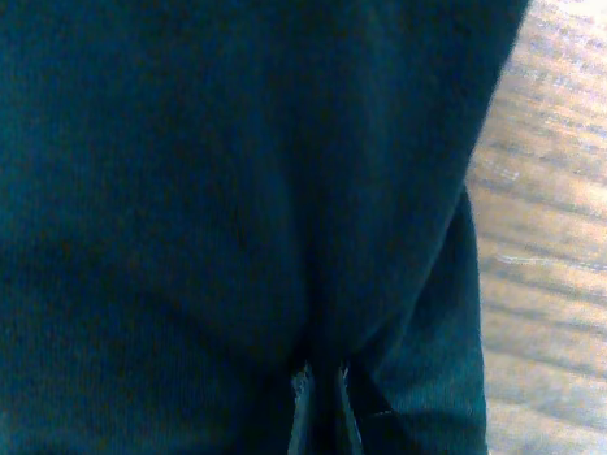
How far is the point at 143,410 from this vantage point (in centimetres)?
10.3

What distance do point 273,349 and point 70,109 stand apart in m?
0.072

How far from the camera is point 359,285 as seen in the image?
10.1cm

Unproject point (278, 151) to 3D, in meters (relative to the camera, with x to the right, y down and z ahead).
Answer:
(-0.006, -0.018, 0.098)

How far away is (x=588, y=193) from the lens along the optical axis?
10.9 cm

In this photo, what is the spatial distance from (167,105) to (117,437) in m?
0.079

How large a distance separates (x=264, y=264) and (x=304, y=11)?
5.8cm

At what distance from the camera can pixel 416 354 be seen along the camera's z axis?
10.4cm

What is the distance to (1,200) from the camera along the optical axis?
96mm

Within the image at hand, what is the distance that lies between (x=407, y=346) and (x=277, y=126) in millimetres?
62

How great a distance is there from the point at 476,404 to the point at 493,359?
0.042 ft

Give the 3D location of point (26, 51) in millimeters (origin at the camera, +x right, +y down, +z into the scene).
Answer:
(-59, -37, 91)

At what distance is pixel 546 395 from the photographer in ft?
0.375

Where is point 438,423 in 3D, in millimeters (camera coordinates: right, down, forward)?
(35, 51, 108)

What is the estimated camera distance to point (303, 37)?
94 mm

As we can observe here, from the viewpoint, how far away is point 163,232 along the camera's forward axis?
0.099m

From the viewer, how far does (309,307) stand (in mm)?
103

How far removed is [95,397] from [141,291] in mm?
27
